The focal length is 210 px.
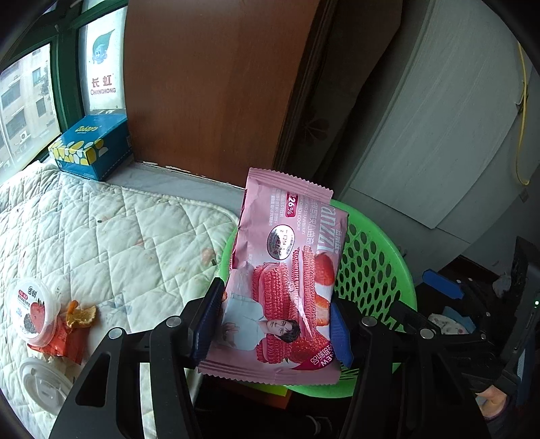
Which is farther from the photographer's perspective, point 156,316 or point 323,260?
point 156,316

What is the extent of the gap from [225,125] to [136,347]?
0.30 metres

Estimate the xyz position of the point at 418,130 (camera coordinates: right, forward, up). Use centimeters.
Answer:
(36.4, 36.9, 24.2)

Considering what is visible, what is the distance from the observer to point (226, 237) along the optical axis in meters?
0.29

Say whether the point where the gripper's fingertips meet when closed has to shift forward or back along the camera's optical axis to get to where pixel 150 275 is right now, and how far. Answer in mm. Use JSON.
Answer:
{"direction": "forward", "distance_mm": 105}

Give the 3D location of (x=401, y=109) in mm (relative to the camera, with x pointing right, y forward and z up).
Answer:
(307, 352, 279)

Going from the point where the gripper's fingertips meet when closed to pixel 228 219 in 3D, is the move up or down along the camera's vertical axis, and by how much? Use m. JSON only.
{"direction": "up", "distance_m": 0.051}

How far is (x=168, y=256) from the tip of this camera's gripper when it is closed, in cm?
18.5

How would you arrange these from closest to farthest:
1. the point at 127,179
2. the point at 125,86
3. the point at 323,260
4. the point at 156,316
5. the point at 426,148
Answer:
the point at 323,260
the point at 156,316
the point at 125,86
the point at 127,179
the point at 426,148

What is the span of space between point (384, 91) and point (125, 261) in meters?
0.65

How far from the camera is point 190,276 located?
246 millimetres

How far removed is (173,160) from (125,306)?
10.68 inches

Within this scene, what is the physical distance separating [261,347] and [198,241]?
21.6 centimetres

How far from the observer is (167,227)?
11.11 inches

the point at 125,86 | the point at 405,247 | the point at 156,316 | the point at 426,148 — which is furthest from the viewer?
the point at 405,247

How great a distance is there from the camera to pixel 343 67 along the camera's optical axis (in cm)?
38.4

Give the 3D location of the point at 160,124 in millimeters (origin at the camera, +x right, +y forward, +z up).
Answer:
(-189, 291, 183)

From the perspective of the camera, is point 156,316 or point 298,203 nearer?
point 298,203

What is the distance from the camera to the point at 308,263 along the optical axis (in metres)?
0.11

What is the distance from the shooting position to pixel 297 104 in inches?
9.57

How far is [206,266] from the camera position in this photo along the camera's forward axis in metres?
0.26

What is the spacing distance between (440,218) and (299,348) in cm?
71.2

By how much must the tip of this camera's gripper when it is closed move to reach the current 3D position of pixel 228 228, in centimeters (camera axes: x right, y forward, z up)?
(-6.0, 16.9, 3.7)

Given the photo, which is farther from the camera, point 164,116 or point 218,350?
point 164,116

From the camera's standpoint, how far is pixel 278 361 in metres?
0.09

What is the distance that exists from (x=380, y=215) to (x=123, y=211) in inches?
27.05

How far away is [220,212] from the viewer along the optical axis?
12.45 inches
